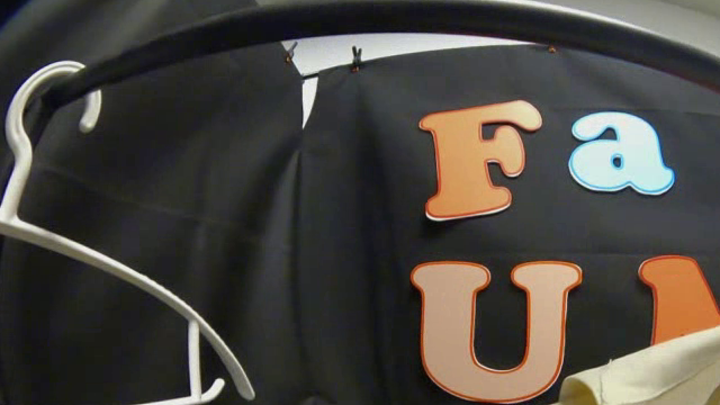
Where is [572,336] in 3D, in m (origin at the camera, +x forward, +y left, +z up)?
(0.480, -0.348, -0.246)

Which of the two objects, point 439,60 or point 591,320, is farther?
point 439,60

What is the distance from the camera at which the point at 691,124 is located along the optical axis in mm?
560

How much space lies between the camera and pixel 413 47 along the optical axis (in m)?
1.118

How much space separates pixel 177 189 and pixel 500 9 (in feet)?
1.841

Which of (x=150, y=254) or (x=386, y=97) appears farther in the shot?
(x=386, y=97)

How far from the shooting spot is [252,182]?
29.42 inches

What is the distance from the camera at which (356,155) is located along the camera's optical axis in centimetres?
91.5

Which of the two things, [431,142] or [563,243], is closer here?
[563,243]

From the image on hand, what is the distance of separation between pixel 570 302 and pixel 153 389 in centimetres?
68.5

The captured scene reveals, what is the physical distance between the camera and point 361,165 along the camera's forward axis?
89.1cm

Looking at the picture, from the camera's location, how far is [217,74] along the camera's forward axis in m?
0.658

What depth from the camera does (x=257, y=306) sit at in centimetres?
65.5

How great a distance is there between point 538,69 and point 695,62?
900 mm

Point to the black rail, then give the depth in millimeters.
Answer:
(457, 17), 104 millimeters

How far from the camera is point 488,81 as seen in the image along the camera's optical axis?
87.3 centimetres

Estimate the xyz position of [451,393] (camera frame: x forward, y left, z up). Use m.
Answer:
(0.549, -0.154, -0.390)

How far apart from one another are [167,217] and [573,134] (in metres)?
0.798

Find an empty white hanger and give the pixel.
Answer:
(63, 311)
